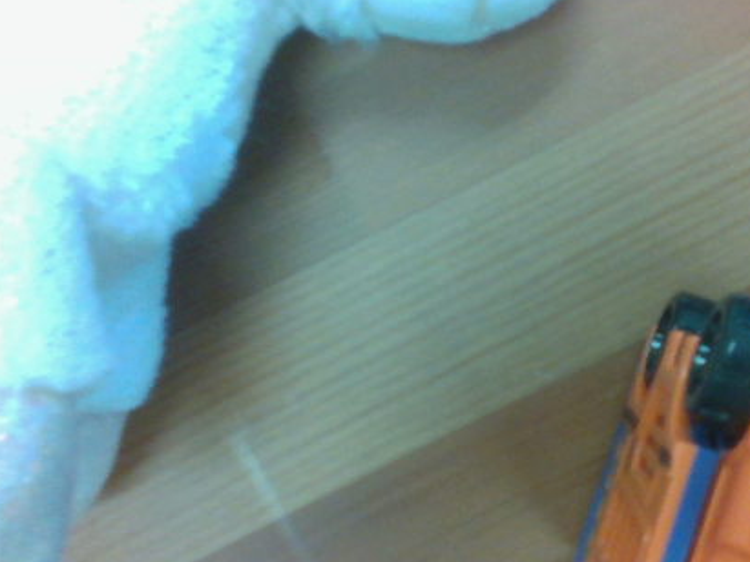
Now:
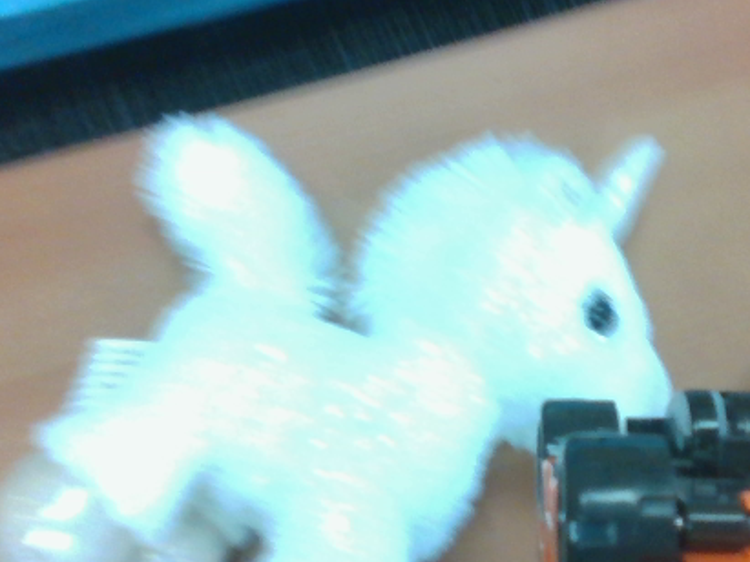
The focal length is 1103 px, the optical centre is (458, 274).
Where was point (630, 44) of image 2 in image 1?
out of view
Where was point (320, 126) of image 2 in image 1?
out of view
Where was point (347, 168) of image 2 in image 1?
out of view
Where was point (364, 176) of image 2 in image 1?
out of view
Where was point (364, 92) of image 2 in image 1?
out of view
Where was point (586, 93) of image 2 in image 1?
out of view
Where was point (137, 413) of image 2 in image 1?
out of view
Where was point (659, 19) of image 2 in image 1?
out of view
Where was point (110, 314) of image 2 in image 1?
out of view
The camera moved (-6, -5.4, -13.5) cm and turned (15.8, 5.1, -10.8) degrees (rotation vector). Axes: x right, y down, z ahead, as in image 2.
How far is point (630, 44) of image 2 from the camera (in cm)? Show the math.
In image 1: out of view, so can't triangulate
Depth ~ 44.4 cm
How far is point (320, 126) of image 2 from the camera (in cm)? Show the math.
In image 1: out of view, so can't triangulate
Depth ~ 42.0 cm
